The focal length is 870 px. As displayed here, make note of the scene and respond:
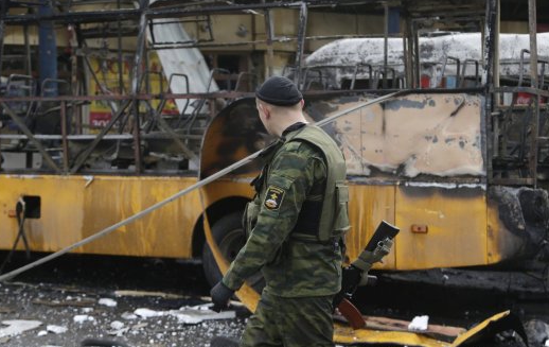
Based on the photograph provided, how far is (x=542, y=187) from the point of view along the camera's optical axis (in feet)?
25.6

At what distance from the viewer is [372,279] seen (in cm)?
493

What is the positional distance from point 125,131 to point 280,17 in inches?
335

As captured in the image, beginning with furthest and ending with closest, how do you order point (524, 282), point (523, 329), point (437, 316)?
point (524, 282) → point (437, 316) → point (523, 329)

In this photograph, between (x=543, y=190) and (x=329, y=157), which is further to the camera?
(x=543, y=190)

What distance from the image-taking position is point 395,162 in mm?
7080

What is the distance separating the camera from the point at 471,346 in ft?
20.9

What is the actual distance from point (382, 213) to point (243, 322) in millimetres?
1503

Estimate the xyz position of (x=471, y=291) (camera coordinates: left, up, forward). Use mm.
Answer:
(-1997, -1195, 8913)

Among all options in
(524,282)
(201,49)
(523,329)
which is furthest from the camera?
(201,49)

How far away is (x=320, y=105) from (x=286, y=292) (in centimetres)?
352

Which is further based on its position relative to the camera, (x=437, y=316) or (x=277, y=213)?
(x=437, y=316)

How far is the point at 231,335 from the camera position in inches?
272

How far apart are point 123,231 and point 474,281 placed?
380 centimetres

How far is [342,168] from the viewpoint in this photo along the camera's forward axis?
4126mm

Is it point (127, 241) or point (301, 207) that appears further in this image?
point (127, 241)

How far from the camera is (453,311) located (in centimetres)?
793

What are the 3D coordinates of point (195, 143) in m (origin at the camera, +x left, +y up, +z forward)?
(0.80, 0.30, 8.84)

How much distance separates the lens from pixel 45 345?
6512mm

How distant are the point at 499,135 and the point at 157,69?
220 inches

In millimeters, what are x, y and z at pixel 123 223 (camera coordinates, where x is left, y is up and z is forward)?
(889, -293, 5138)

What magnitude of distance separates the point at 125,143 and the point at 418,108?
332cm

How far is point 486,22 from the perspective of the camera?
6.80m
